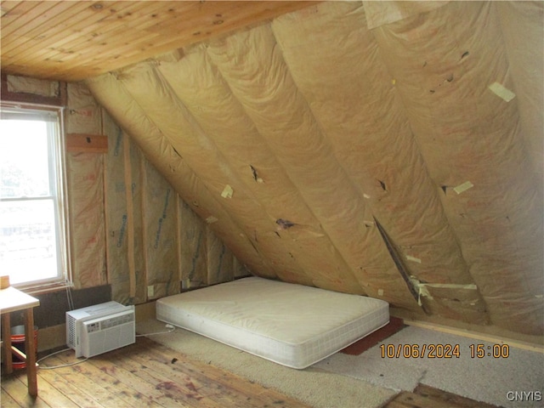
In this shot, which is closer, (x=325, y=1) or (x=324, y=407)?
(x=325, y=1)

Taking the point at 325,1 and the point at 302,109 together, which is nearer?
the point at 325,1

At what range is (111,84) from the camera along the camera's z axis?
11.1ft

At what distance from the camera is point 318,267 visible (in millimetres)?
3982

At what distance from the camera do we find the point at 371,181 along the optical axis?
110 inches

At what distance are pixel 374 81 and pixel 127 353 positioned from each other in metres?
2.69

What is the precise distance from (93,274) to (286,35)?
2.68 meters

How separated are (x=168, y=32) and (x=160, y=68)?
551mm

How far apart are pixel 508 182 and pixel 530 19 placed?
907 mm

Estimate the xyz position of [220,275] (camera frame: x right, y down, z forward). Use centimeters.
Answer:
(-56, 78, 475)

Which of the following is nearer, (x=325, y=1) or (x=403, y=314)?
(x=325, y=1)

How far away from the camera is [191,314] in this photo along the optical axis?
12.3 ft

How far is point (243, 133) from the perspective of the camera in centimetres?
299

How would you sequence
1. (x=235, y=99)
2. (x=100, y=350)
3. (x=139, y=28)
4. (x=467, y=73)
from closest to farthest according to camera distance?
(x=467, y=73)
(x=139, y=28)
(x=235, y=99)
(x=100, y=350)

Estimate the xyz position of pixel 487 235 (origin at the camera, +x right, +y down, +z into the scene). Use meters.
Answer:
(1.31, 0.19, 2.65)

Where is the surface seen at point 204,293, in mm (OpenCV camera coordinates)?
(-658, 873, 4238)

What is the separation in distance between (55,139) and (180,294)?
1805 mm

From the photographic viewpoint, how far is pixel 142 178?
160 inches

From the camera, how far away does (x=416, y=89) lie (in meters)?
2.13

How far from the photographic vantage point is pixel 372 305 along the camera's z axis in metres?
3.65

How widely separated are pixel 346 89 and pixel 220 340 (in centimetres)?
223

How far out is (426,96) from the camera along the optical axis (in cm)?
212

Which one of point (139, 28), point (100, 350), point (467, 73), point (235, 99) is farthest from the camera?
point (100, 350)
